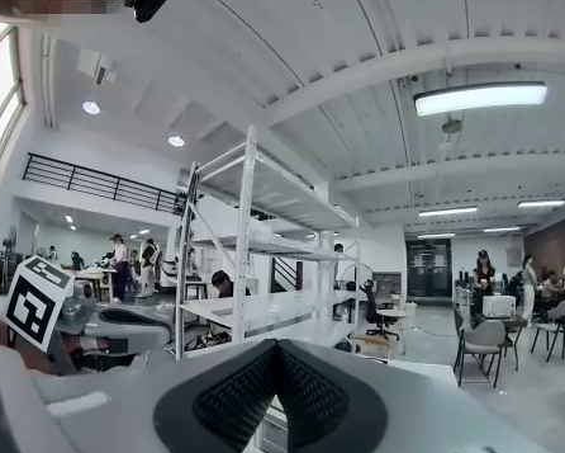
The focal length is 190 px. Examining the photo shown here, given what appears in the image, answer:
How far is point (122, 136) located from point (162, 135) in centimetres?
130.4

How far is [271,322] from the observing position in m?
0.90

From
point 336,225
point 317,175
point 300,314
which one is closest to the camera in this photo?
point 300,314

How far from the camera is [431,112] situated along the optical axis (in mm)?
1223

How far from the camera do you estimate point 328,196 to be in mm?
2945

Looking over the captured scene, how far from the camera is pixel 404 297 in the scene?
4.33 metres

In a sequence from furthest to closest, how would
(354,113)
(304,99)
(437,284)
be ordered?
(437,284) → (354,113) → (304,99)

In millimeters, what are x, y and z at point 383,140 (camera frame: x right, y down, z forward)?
(1267, -1118, 2205)

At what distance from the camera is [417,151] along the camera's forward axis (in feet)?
7.50

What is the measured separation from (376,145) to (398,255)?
11.093 feet

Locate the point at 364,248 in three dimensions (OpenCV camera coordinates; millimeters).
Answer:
(2259, 567, 5026)

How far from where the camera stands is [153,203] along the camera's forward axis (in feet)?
19.18

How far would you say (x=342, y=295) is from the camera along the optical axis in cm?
190.2

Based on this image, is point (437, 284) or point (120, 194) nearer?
point (437, 284)

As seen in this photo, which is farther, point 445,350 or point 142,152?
point 142,152

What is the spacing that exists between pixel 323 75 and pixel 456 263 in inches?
206.32

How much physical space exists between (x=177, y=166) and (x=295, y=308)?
23.653ft

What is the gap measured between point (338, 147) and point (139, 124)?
5305 millimetres

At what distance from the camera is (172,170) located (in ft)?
20.80

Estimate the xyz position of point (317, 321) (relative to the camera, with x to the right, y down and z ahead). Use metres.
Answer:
(0.443, 1.193, 2.209)

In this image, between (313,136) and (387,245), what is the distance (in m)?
3.79

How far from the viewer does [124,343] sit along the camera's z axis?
0.15 metres
